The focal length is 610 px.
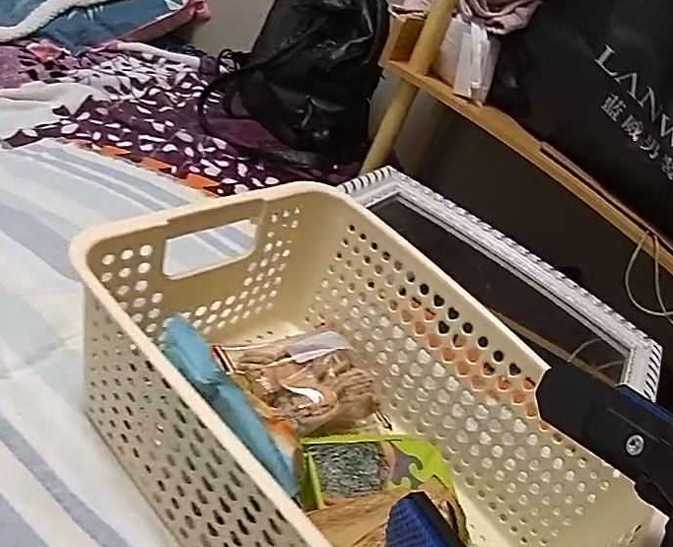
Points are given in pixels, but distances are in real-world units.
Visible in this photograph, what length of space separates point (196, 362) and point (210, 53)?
3.758 ft

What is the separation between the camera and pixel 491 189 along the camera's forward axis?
41.07 inches

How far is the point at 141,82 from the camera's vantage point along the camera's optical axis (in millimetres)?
932

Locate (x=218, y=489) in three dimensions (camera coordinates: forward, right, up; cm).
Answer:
(22.4, -4.4, -8.4)

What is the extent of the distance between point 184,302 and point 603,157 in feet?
1.88

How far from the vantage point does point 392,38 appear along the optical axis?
2.418 ft

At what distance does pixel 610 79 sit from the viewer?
25.30 inches

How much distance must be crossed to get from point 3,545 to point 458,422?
25.8 centimetres

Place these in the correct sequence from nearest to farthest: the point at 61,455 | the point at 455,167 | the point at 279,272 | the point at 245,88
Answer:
the point at 61,455, the point at 279,272, the point at 245,88, the point at 455,167

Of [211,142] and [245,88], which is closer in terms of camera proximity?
[211,142]

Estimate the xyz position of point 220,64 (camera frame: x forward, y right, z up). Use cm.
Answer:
(104.2, -19.1, 38.0)

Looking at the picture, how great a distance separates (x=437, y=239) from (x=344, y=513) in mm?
464

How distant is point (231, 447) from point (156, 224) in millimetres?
132

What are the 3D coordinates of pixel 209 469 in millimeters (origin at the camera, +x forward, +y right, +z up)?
(226, -48, -77)

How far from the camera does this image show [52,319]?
1.118 feet

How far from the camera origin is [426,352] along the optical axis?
363mm

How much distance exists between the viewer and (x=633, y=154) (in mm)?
657

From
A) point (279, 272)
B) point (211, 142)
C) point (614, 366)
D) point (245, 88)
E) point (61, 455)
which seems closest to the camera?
point (61, 455)

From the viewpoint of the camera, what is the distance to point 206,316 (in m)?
0.36

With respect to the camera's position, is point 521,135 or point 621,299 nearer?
point 521,135

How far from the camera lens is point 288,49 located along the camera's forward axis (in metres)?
0.89

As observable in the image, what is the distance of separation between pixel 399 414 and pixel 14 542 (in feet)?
0.79

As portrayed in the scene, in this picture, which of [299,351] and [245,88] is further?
[245,88]
